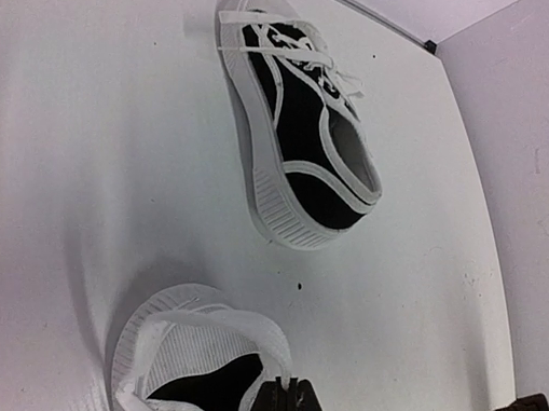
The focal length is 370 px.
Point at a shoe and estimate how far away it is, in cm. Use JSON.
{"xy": [316, 182], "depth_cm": 23.9}
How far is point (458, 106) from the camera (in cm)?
67.0
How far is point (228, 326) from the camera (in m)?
0.198
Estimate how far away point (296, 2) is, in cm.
39.4
